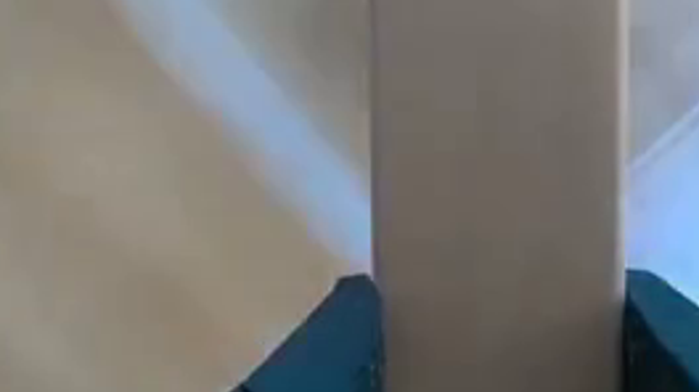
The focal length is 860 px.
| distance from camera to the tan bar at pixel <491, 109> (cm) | 9.3 |
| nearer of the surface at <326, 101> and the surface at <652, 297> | surface at <652, 297> |
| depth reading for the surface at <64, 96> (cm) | 23.3 |
